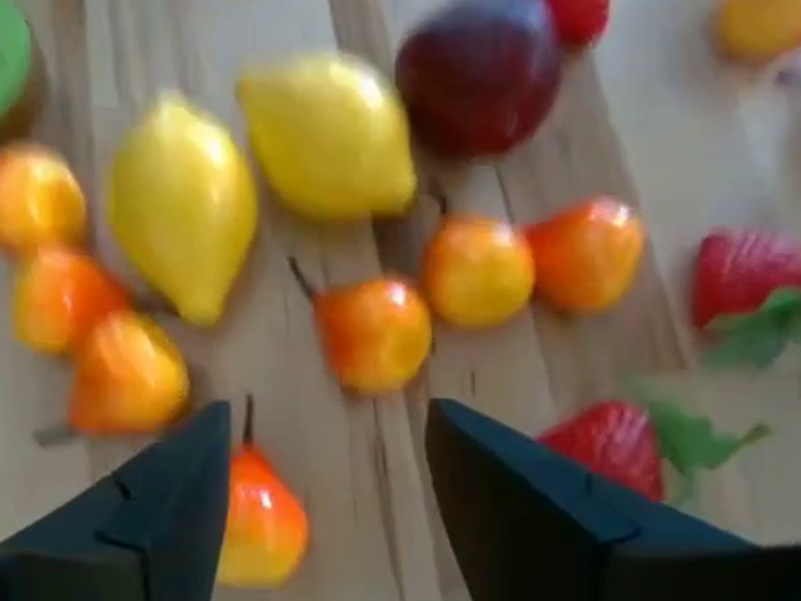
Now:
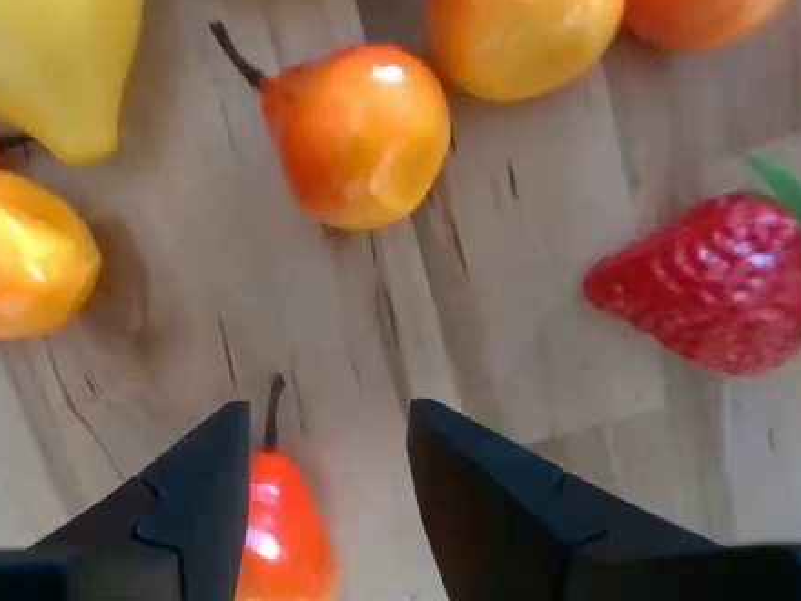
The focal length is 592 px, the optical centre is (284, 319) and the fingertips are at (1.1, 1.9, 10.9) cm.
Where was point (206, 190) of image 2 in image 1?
[265, 357]
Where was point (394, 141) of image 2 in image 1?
[397, 332]
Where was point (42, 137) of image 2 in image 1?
[177, 300]
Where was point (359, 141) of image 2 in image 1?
[376, 329]
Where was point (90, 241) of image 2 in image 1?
[186, 374]
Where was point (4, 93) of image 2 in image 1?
[166, 271]
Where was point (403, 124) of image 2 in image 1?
[402, 324]
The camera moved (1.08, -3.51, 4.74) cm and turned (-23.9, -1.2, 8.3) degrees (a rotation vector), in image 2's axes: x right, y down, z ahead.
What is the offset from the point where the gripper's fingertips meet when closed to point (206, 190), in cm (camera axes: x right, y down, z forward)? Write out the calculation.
Same point in image 1: (265, 357)
Lens distortion: small
With the camera's turn undone = (265, 357) rotated by (23.9, 1.2, -8.3) degrees = (264, 103)
Shift in y = 103 − 190 = -87 px
Pixels from centre = 103 − 319 = -216 px
Depth = (focal length × move down − pixels from centre × move ahead) / shift = (592 × (-3.51) − (-216) × 4.74) / (-87) = (-2077.92 − (-1023.84)) / (-87) = -1054.08 / (-87) = 12.1 cm
Right of the camera = (x − centre x) × depth / focal length = (206 − 284) × 12.1 / 592 = -1.6 cm
Down from the camera = (y − centre y) × depth / focal length = (190 − 319) × 12.1 / 592 = -2.6 cm
Offset = (right, down, depth) − fingertips = (-1.6, -2.6, 12.1) − (1.1, 1.9, 10.9) = (-2.7, -4.5, 1.2) cm
Would the fingertips close on that exact spot? no
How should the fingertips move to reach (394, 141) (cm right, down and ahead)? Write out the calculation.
Same point in image 1: (397, 332)
Lens distortion: small
With the camera's turn undone = (397, 332) rotated by (23.9, 1.2, -8.3) degrees = (402, 52)
Shift in y = 52 − 141 = -89 px
Pixels from centre = 52 − 319 = -267 px
Depth = (focal length × move down − pixels from centre × move ahead) / shift = (592 × (-3.51) − (-267) × 4.74) / (-89) = (-2077.92 − (-1265.58)) / (-89) = -812.34 / (-89) = 9.1 cm
Right of the camera = (x − centre x) × depth / focal length = (394 − 284) × 9.1 / 592 = 1.7 cm
Down from the camera = (y − centre y) × depth / focal length = (141 − 319) × 9.1 / 592 = -2.7 cm
Offset = (right, down, depth) − fingertips = (1.7, -2.7, 9.1) − (1.1, 1.9, 10.9) = (0.6, -4.6, -1.8) cm
Would the fingertips close on that exact spot? no
